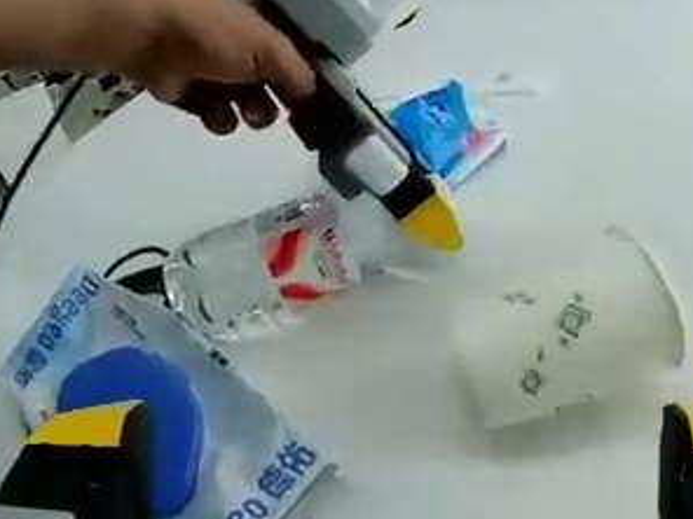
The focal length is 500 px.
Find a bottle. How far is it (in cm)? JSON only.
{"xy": [242, 277], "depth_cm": 29.4}
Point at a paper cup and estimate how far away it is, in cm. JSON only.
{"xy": [565, 335], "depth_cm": 16.8}
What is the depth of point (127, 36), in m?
0.191
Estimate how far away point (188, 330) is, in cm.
25.3
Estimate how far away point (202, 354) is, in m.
0.244
